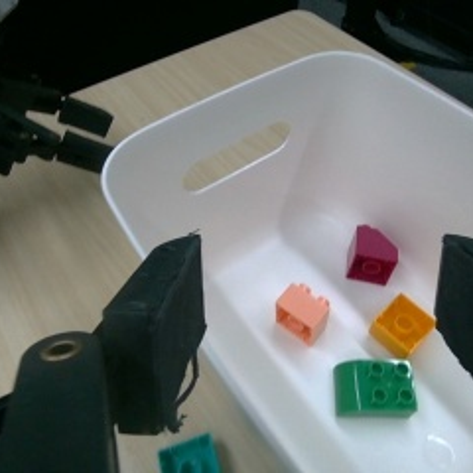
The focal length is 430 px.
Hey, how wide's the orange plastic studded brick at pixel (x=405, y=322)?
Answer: 3.2 cm.
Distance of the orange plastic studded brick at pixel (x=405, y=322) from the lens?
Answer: 29.1 cm.
